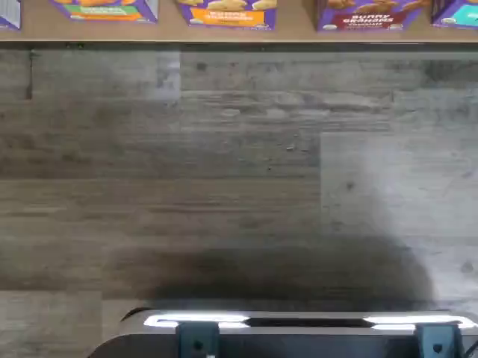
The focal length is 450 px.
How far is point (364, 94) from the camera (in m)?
0.790
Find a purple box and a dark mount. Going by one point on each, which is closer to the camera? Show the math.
Purple box: at (366, 16), depth ~ 64.6 cm
Dark mount: at (198, 340), depth ~ 48.8 cm
Compare the depths: 48.8 < 64.6
Closer to the camera: dark mount
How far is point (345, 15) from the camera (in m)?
0.644
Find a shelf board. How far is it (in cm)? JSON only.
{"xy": [299, 33], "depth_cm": 72.4}
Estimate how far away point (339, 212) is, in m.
0.794
